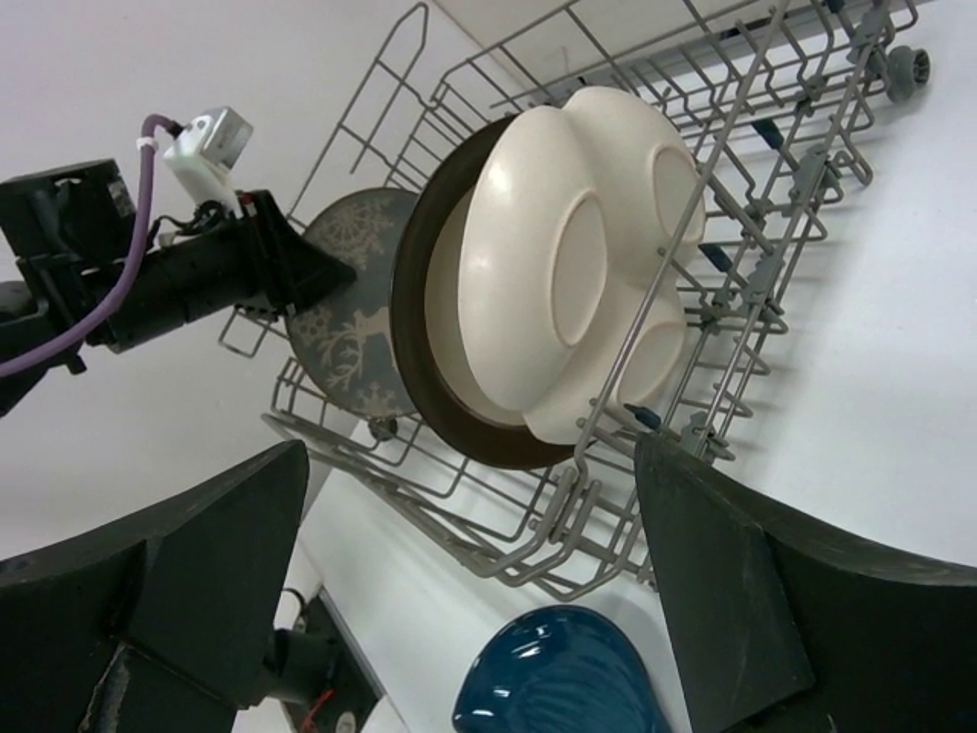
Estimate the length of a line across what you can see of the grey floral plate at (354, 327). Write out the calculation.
Actual size ≈ 19.6 cm
Edges: (349, 412), (352, 194)
Size in pixels = √((352 - 349)² + (412 - 194)²) = 218 px
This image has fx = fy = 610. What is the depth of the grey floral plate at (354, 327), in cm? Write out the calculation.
Distance from the camera = focal length · actual size / size in pixels = 610 · 19.6 / 218 = 54.8 cm
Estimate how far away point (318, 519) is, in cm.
80.5
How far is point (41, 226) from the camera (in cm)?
36.1
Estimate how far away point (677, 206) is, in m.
0.35
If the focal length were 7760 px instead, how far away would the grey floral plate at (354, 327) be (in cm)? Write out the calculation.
Distance from the camera = focal length · actual size / size in pixels = 7760 · 19.6 / 218 = 697.7 cm
